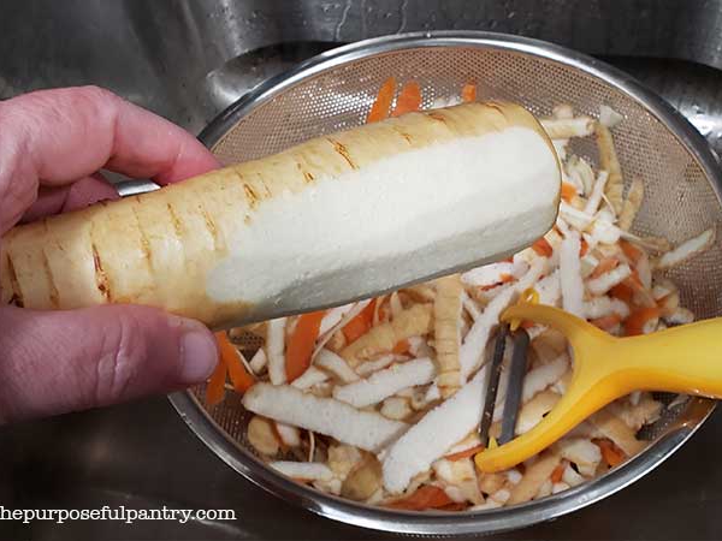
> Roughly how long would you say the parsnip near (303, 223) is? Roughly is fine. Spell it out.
seventeen centimetres
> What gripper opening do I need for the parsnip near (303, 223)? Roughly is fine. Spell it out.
five centimetres
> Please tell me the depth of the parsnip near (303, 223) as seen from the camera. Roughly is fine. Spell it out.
thirty-six centimetres
